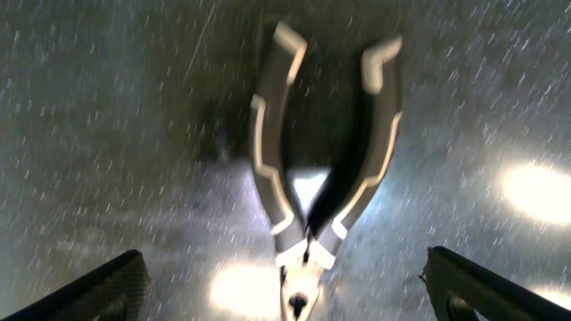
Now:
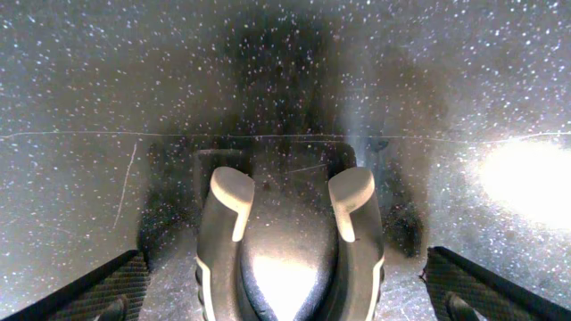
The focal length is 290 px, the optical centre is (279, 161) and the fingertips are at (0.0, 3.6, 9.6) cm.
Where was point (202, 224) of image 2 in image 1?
[263, 69]
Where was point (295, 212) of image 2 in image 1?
[331, 85]
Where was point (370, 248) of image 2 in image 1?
[392, 102]
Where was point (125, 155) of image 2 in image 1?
[204, 12]
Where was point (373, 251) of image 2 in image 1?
[393, 106]
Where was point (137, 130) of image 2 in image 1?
out of view
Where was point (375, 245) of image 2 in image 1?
[396, 100]
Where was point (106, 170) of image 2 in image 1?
[186, 28]
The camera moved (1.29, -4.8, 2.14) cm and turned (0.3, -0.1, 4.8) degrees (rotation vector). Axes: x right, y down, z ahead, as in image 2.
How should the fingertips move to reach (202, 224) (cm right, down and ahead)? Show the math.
In image 1: (263, 69)
Lens distortion: small
With the camera's turn undone = (263, 69) rotated by (-0.3, 0.1, -4.8) degrees = (256, 72)
Disparity in y = 72 - 224 = -152 px
Pixels from centre = 72 - 161 = -89 px
Depth = (focal length · move down - pixels from centre · move ahead) / disparity = (290 · (-4.8) - (-89) · 2.14) / (-152) = (-1392 - (-190.46)) / (-152) = -1201.54 / (-152) = 7.9 cm
Right of the camera = (x - centre x) · depth / focal length = (202 - 279) · 7.9 / 290 = -2.1 cm
Down from the camera = (y - centre y) · depth / focal length = (224 - 161) · 7.9 / 290 = 1.7 cm
Offset = (right, down, depth) - fingertips = (-2.1, 1.7, 7.9) - (0.0, 3.6, 9.6) = (-2.1, -1.9, -1.7) cm
Between the fingers? no
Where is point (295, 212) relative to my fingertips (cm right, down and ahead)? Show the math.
In image 1: (331, 85)
Lens distortion: small
With the camera's turn undone = (331, 85) rotated by (-0.3, 0.1, -4.8) degrees = (325, 82)
Disparity in y = 82 - 212 = -130 px
Pixels from centre = 82 - 161 = -79 px
Depth = (focal length · move down - pixels from centre · move ahead) / disparity = (290 · (-4.8) - (-79) · 2.14) / (-130) = (-1392 - (-169.06)) / (-130) = -1222.94 / (-130) = 9.4 cm
Right of the camera = (x - centre x) · depth / focal length = (295 - 279) · 9.4 / 290 = 0.5 cm
Down from the camera = (y - centre y) · depth / focal length = (212 - 161) · 9.4 / 290 = 1.7 cm
Offset = (right, down, depth) - fingertips = (0.5, 1.7, 9.4) - (0.0, 3.6, 9.6) = (0.5, -1.9, -0.2) cm
Between the fingers? no
